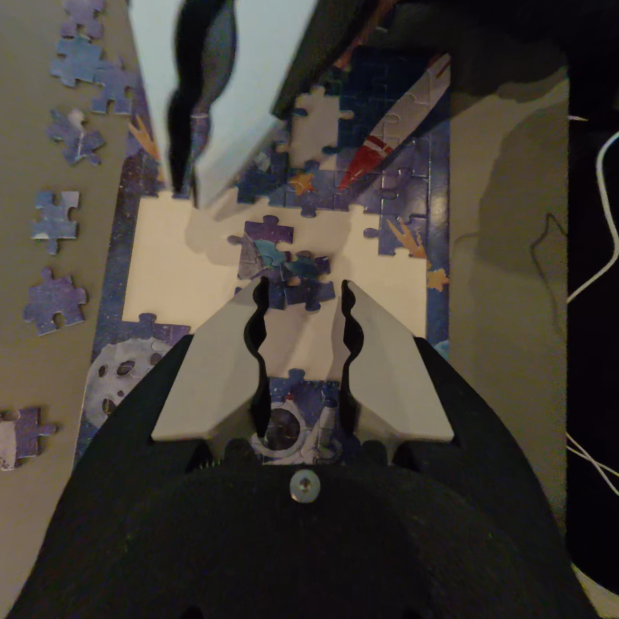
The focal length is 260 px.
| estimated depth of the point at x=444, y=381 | 7.7 centimetres |
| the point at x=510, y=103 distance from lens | 18.1 centimetres |
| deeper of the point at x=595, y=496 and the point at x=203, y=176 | The point at x=595, y=496 |
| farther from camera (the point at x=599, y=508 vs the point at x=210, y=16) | The point at x=599, y=508 |
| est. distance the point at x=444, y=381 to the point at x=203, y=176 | 13.1 centimetres |
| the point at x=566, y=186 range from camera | 17.5 centimetres |
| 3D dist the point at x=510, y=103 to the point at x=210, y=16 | 19.8 centimetres |
